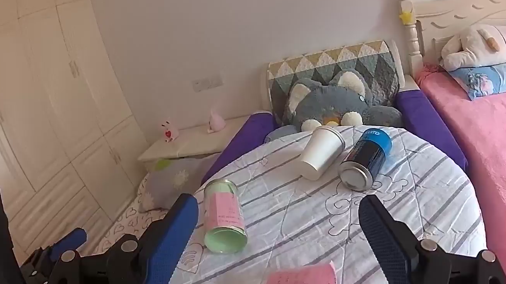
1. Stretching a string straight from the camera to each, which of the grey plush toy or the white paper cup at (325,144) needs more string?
the grey plush toy
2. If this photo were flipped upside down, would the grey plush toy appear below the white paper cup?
yes
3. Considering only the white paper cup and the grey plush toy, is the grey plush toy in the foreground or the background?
the background
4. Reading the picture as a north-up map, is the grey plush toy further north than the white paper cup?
yes
